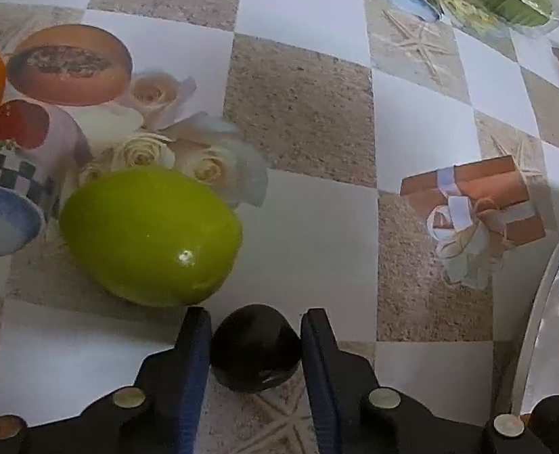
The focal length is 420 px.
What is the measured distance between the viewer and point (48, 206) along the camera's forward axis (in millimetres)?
126

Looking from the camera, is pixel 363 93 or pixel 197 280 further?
pixel 363 93

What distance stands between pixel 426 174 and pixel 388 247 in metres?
0.043

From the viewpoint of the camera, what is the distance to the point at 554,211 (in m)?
0.213

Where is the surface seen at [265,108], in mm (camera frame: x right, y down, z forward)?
(-5, -47, 162)

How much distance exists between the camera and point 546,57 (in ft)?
0.876

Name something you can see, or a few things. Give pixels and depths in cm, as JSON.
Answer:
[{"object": "big green fruit", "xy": [153, 238], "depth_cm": 10.4}, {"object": "dark cherry", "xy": [256, 353], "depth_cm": 11.5}]

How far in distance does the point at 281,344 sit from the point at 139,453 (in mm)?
58

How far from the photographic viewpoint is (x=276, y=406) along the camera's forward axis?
0.133 metres

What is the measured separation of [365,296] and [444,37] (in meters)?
0.167

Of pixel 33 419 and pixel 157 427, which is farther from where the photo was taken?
pixel 33 419

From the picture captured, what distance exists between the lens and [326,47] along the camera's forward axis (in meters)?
0.181

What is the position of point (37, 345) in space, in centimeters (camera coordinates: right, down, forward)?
(-7.6, 3.9, 11.3)

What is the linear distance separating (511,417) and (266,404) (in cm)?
8.3

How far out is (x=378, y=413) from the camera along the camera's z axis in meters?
0.075

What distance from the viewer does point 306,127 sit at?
16.6cm

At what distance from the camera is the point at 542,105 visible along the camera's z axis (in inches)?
9.47

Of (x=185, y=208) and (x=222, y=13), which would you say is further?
(x=222, y=13)
